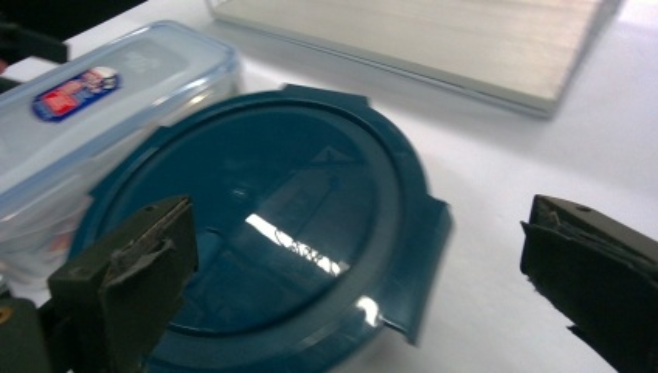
Operator: As seen in the photo, which lies farther from the camera: the point at column 579, row 41 or the point at column 266, row 148?
Robot: The point at column 579, row 41.
Operator: How far does the point at column 438, row 313 lie from the point of view of this shot?
Robot: Approx. 16.7 centimeters.
Operator: Camera-to-point at column 222, row 33 range?
Robot: Approx. 40.0 centimeters.
Operator: How much distance separates the camera from the point at column 453, row 25?
Robot: Approx. 30.7 centimeters.
Operator: In this picture, how far from the camera is the point at column 42, row 201?
Robot: Approx. 17.4 centimeters.
Operator: Not the pixel distance, the real one: how far is the point at column 266, row 148 from the point at column 453, row 25?
Robot: Approx. 23.9 centimeters.
Operator: The point at column 548, row 353 is how far from the camera?
Robot: Approx. 14.8 centimeters.
